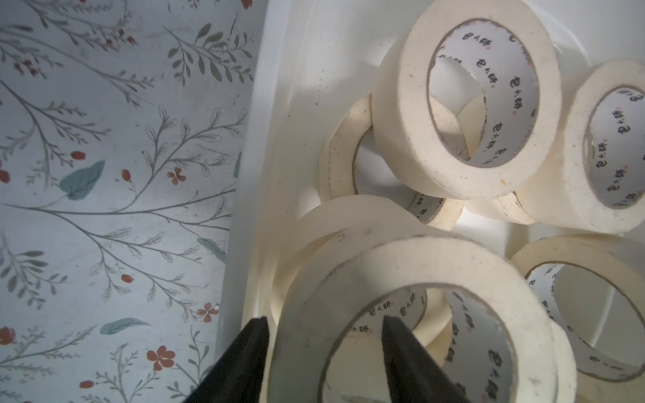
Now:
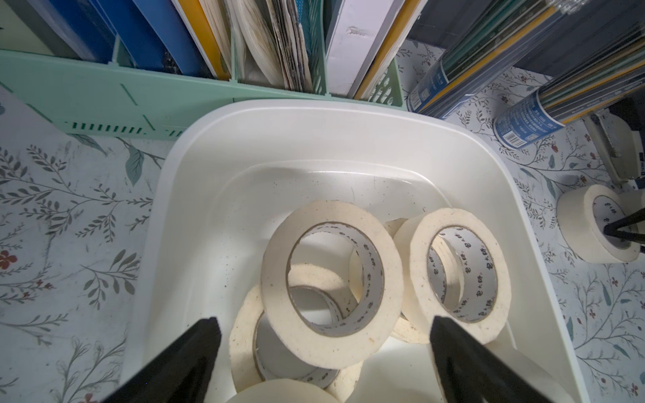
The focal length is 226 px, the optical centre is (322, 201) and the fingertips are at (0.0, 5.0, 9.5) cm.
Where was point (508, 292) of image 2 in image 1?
out of view
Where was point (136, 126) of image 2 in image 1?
out of view
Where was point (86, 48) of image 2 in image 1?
out of view
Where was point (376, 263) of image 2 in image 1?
[525, 104]
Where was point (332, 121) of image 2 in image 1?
out of view
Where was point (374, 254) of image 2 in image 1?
[528, 91]
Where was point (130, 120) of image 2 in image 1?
out of view
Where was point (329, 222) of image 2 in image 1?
[492, 22]
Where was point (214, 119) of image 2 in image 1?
out of view
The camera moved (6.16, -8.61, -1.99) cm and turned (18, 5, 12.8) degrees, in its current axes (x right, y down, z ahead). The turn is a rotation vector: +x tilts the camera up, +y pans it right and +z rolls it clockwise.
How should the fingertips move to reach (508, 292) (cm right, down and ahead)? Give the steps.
Same point in image 1: out of view, so can't triangulate
Estimated depth ≈ 21.5 cm
Right of the camera ≈ 17.8 cm
Down from the camera ≈ 8.1 cm
From the fingertips = (right, down, depth) − fingertips = (17.8, 8.1, 21.5) − (0.0, 5.0, 9.5) = (17.8, 3.1, 12.0) cm
Between the fingers? no
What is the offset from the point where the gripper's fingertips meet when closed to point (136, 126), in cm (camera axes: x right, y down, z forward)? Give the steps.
Same point in image 1: out of view, so can't triangulate
Estimated depth ≈ 21.6 cm
Right of the camera ≈ -17.8 cm
Down from the camera ≈ -6.7 cm
From the fingertips = (right, down, depth) − fingertips = (-17.8, -6.7, 21.6) − (0.0, 5.0, 9.5) = (-17.8, -11.7, 12.1) cm
Between the fingers? no
